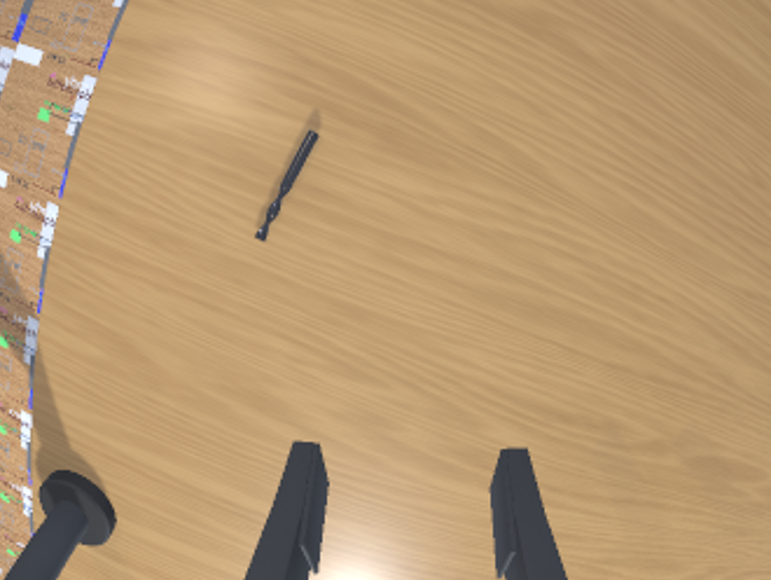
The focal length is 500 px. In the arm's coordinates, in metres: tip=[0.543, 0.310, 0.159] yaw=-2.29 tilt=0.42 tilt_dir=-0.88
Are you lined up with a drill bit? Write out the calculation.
Drill bit: at (288, 181)
Spot straight below the gripper: (390, 262)
Error right in the picture ≈ -0.074 m
Error up in the picture ≈ 0.059 m
Picture right, in the arm's axes = (cos(yaw), sin(yaw)) = (cos(-2.29), sin(-2.29)) = (-0.659, -0.752)
Picture up, in the arm's axes = (-sin(yaw), cos(yaw)) = (0.752, -0.659)
Move = error right · picture right + error up · picture up = -0.074 · (-0.659, -0.752) + 0.059 · (0.752, -0.659) = (0.093, 0.017) m
Goal = tip + move = (0.543, 0.310) + (0.093, 0.017) = (0.636, 0.327) m
Length of the move = √(0.093² + 0.017²) = 0.095 m
Lined up (within 0.02 m)? 0.095 ≥ 0.02, so no
